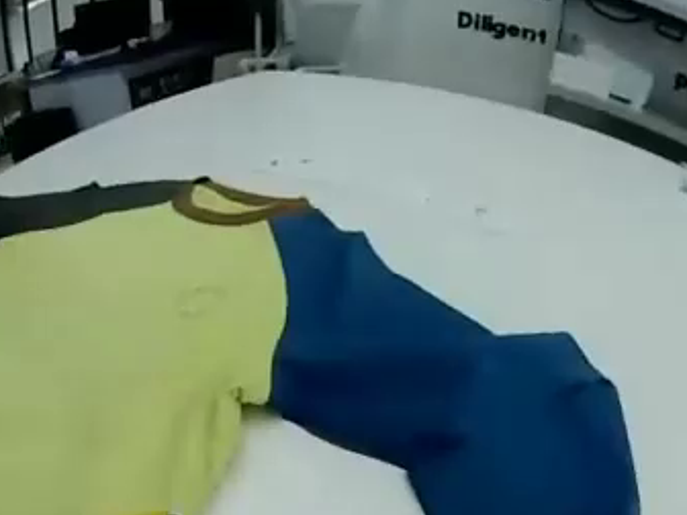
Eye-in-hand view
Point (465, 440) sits 181 mm from the camera.
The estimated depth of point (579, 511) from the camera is 147 mm.
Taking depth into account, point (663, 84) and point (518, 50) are 862 mm apart.
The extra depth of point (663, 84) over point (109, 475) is 1621 mm.
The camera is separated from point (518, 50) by 2135 mm.
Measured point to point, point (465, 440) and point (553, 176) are 436 mm apart.
